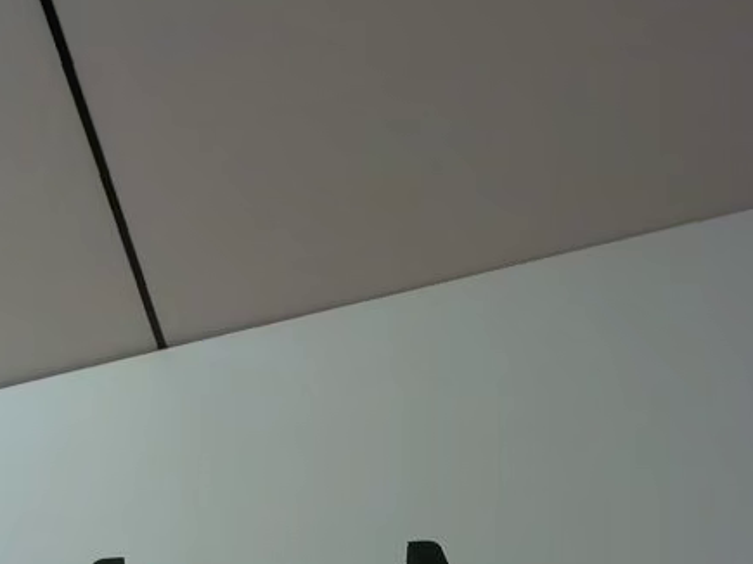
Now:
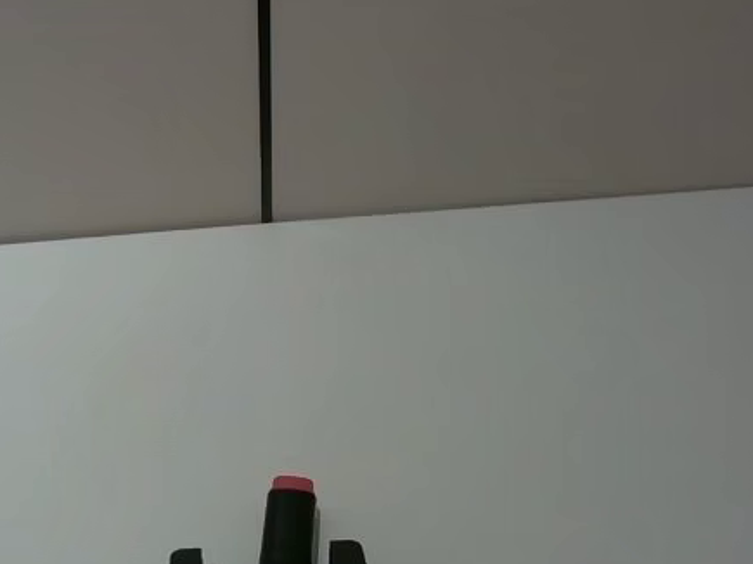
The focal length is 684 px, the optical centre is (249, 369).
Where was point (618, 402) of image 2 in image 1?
[443, 476]
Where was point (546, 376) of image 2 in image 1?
[385, 462]
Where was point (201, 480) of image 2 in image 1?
out of view
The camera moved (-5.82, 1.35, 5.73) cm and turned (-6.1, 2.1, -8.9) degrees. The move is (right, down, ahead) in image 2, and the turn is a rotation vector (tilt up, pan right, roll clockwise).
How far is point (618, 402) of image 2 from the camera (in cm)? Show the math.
In image 1: (443, 476)
Lens distortion: small
With the camera's turn undone = (443, 476) rotated by (6.1, -2.1, 8.9) degrees = (401, 428)
Shift in x = 401 - 618 = -217 px
Pixels from centre = 401 - 249 = 152 px
Depth = (focal length * move right - pixels from centre * move ahead) / shift = (684 * (-5.82) - 152 * 5.73) / (-217) = (-3980.88 - 870.96) / (-217) = -4851.84 / (-217) = 22.4 cm
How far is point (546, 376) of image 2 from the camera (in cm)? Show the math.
In image 1: (385, 462)
Lens distortion: small
With the camera's turn undone = (385, 462) rotated by (6.1, -2.1, 8.9) degrees = (348, 406)
Shift in x = 348 - 546 = -198 px
Pixels from centre = 348 - 249 = 99 px
Depth = (focal length * move right - pixels from centre * move ahead) / shift = (684 * (-5.82) - 99 * 5.73) / (-198) = (-3980.88 - 567.27) / (-198) = -4548.15 / (-198) = 23.0 cm
